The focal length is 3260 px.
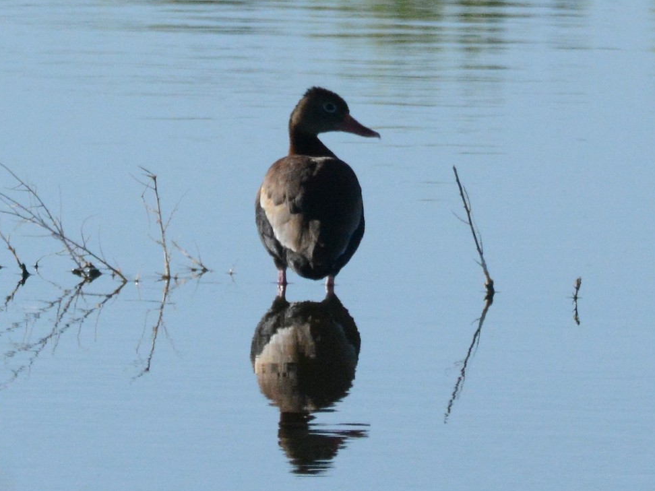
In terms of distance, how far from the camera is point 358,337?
16951 millimetres

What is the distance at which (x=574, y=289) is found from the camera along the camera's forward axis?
19128 millimetres

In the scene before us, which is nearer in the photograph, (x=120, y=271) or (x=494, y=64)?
(x=120, y=271)

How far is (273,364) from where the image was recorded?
1572 cm

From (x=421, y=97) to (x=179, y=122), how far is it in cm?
537

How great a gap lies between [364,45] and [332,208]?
85.0 feet

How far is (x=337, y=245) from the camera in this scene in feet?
60.4

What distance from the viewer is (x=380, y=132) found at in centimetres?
2986

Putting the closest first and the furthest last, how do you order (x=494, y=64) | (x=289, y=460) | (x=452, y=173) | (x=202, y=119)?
1. (x=289, y=460)
2. (x=452, y=173)
3. (x=202, y=119)
4. (x=494, y=64)

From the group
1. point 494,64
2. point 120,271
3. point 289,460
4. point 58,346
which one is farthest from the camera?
point 494,64

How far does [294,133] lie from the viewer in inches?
872

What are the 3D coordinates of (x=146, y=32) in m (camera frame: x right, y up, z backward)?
(-2.57, 3.02, -46.34)

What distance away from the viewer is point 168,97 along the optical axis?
108 ft

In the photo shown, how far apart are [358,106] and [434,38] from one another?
14.2 meters

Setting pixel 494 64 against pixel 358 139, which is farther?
pixel 494 64

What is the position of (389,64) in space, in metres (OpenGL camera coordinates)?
(0.76, 2.25, -40.44)

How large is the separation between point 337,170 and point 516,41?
26.2 m

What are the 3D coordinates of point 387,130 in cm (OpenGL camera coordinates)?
(55, 106, -2995)

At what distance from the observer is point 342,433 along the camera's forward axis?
13483 millimetres

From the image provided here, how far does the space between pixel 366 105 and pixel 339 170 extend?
519 inches

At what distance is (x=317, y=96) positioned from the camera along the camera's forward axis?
22.3 metres

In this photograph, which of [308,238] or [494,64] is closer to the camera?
[308,238]

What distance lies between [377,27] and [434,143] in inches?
813
